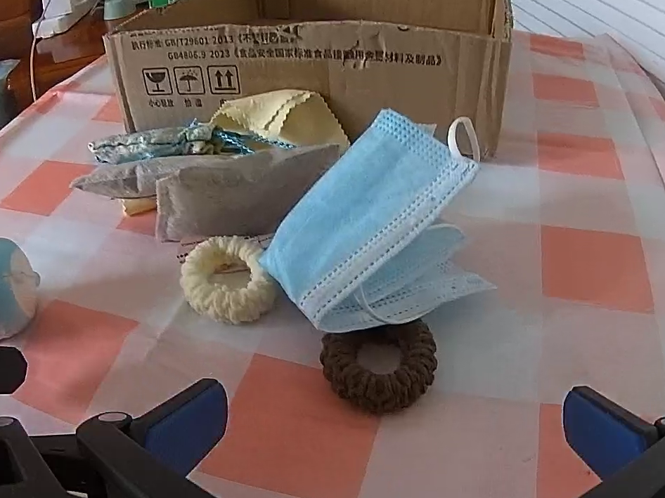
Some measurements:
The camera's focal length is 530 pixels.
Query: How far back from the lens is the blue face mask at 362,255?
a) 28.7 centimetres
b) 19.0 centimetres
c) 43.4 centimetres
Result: b) 19.0 centimetres
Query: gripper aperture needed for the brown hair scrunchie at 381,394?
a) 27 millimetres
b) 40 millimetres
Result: b) 40 millimetres
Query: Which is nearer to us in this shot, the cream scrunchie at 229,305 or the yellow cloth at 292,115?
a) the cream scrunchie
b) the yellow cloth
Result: a) the cream scrunchie
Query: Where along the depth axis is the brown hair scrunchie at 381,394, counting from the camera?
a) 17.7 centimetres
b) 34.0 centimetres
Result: a) 17.7 centimetres
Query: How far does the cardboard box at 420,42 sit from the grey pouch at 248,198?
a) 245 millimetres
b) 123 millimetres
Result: b) 123 millimetres
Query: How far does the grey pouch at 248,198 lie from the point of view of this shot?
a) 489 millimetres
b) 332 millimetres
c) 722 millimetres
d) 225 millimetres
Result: d) 225 millimetres
